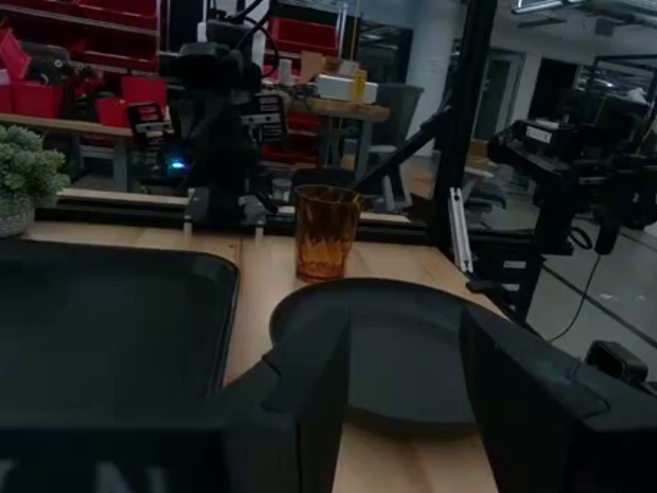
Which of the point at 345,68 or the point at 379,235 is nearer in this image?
the point at 379,235

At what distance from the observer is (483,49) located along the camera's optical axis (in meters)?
0.72

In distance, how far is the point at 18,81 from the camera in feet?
6.44

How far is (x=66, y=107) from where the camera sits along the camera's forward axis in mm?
2091

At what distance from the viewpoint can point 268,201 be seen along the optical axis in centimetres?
82.0

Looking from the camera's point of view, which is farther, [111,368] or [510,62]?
[510,62]

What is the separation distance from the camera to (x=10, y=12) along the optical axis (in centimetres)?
341.1

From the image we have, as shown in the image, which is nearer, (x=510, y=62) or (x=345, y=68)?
(x=345, y=68)

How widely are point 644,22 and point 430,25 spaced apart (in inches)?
89.86

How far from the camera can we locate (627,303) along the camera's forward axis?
2.79 meters

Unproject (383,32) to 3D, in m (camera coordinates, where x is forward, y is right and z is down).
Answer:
(5.042, 0.610, -2.333)

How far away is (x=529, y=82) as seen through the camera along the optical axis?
15.935ft

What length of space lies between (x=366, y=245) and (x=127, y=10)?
140.56 inches

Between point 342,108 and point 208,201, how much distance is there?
5.275 feet

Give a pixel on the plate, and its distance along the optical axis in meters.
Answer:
[382, 330], 0.496 meters

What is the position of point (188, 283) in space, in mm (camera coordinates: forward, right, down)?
(548, -159, 42)

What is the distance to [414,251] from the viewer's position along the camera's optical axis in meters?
0.79

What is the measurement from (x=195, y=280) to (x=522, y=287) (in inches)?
23.42
